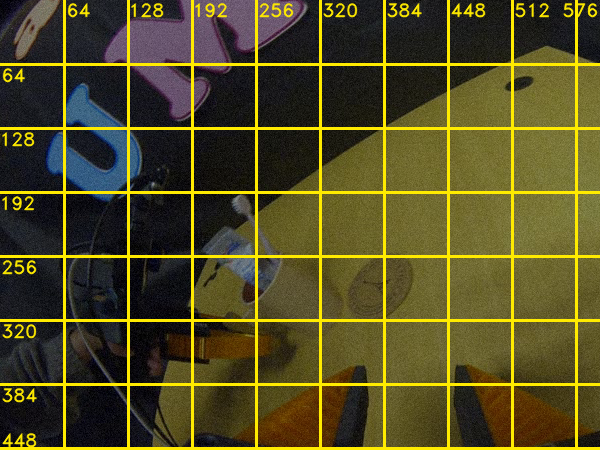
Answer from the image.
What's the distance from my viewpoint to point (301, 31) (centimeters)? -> Around 49.5 cm.
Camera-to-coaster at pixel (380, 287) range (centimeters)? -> Estimated at 33.6 cm.
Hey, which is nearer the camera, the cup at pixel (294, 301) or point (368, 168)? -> Should be the cup at pixel (294, 301).
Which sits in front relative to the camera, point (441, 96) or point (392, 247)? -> Should be point (392, 247).
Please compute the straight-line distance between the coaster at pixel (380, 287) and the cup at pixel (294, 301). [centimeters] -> approx 9.7 cm
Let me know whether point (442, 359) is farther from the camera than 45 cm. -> No
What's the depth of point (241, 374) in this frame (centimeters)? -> The depth is 45.0 cm.
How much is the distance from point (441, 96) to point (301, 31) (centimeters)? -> roughly 32.4 cm
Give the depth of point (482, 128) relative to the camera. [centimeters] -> Point (482, 128) sits about 39.2 cm away.
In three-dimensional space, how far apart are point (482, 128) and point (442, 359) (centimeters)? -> About 36.9 cm apart.
